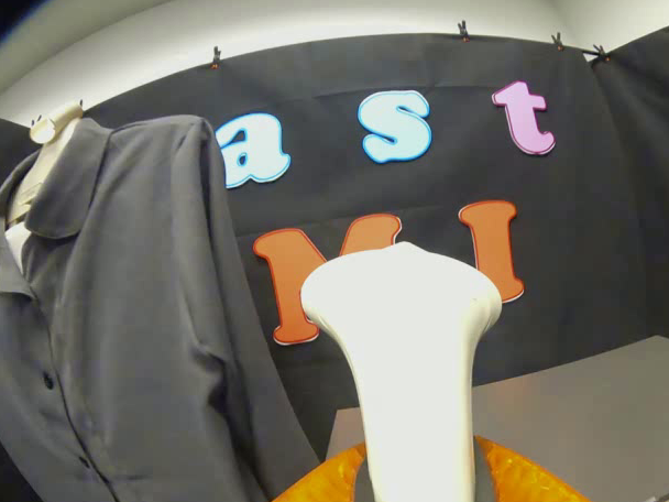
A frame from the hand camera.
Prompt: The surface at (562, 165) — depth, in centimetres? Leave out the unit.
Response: 98

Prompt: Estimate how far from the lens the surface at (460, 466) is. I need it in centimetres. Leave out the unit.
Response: 9

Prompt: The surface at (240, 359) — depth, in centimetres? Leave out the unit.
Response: 26

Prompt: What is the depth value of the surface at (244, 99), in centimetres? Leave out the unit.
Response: 105

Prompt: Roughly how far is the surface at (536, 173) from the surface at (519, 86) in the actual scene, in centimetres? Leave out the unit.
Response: 39

